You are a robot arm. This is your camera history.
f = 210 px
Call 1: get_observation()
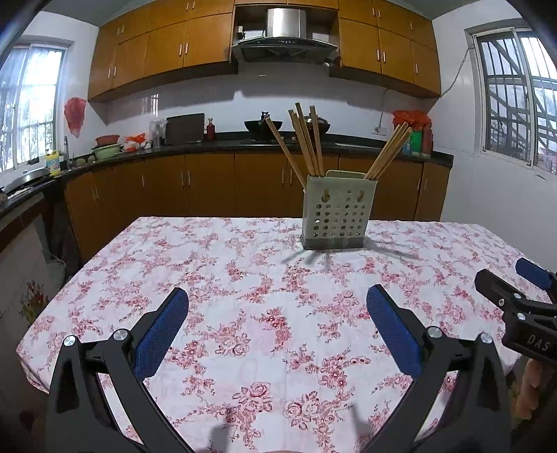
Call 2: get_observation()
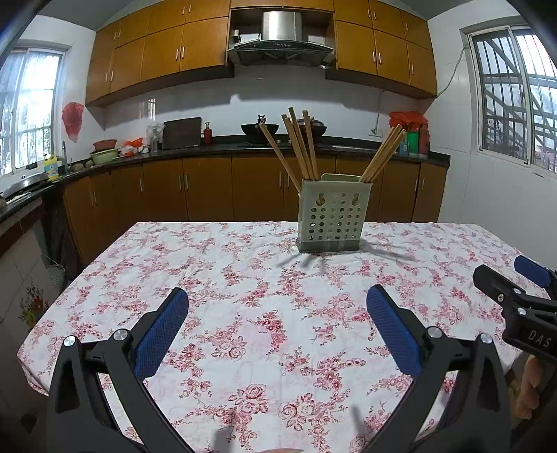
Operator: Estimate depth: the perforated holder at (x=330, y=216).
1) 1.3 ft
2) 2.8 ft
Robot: 1) 1.3 ft
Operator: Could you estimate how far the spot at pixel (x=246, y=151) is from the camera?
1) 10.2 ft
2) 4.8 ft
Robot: 2) 4.8 ft
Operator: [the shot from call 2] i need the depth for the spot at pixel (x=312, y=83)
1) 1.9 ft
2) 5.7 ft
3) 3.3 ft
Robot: 2) 5.7 ft
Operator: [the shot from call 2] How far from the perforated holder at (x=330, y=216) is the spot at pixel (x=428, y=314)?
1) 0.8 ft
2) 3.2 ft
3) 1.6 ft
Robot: 1) 0.8 ft
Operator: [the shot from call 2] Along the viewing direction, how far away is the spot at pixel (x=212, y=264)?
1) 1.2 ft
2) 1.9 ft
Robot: 1) 1.2 ft
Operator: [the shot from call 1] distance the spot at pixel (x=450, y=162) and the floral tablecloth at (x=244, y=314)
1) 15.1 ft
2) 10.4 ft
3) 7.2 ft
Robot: 3) 7.2 ft
